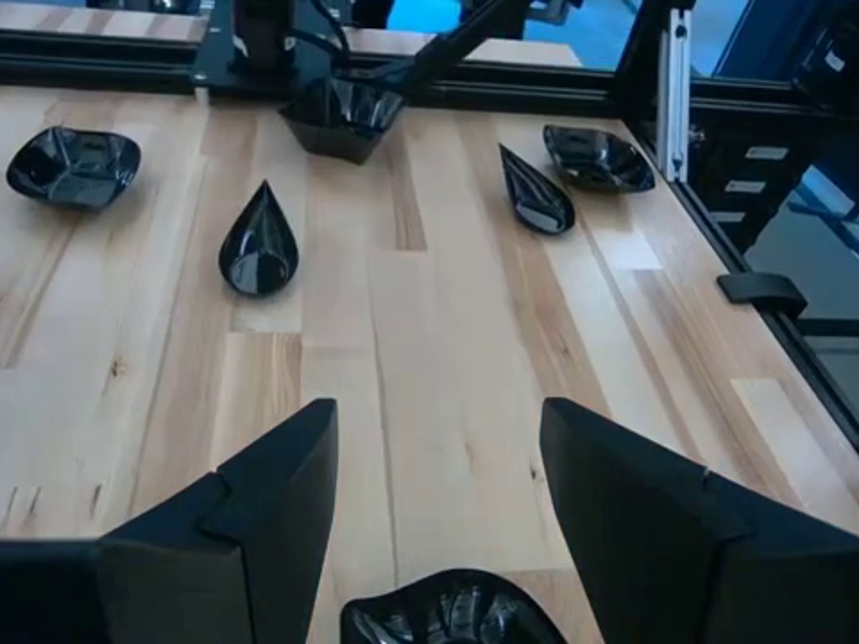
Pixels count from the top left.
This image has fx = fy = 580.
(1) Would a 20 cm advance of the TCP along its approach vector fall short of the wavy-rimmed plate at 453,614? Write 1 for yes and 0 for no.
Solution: 0
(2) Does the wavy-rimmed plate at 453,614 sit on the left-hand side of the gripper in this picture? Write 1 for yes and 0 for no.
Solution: 0
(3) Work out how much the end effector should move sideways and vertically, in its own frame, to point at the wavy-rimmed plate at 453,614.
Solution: 1.4 cm right, then 12.6 cm down
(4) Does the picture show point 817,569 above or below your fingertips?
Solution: below
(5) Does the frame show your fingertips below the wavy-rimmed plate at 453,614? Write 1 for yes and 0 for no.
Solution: 0
